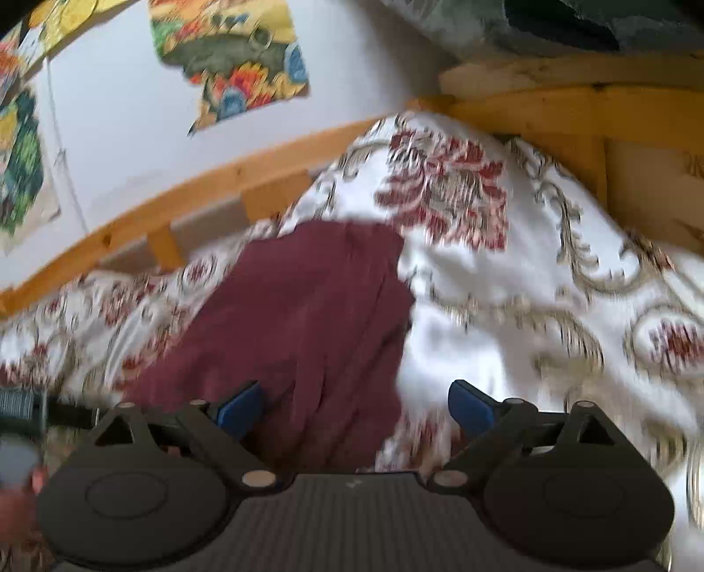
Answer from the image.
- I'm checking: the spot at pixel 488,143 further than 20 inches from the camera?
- No
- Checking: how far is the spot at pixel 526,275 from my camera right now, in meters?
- About 0.251 meters
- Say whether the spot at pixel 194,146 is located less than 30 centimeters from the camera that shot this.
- No
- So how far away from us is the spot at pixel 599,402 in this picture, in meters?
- About 0.119 meters
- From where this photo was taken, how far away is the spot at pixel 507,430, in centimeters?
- About 7.5 centimeters
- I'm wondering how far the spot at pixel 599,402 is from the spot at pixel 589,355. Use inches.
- About 1.9 inches
